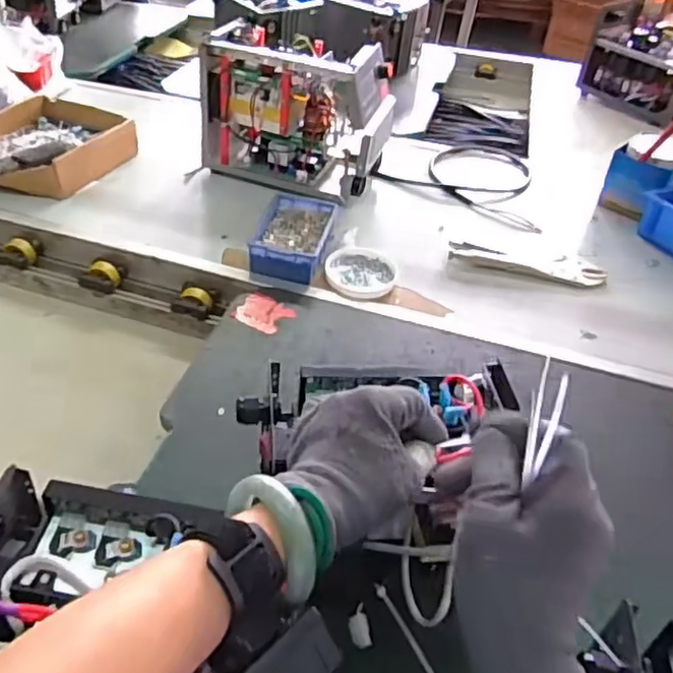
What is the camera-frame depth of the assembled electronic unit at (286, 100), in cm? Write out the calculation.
Opposite edges: (200, 104), (396, 104)
True size across the view ≈ 32.4 cm
Size in the image = 396 - 200 = 196 px
Focal length ≈ 640 px
Depth = focal length · true size / size in the image = 640 · 32.4 / 196 = 105.8 cm
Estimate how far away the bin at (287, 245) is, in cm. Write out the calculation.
Opposite edges: (306, 196), (279, 283)
True size across the view ≈ 13.1 cm
Size in the image = √((306 - 279)² + (283 - 196)²) = 91 px
Depth = focal length · true size / size in the image = 640 · 13.1 / 91 = 92.1 cm
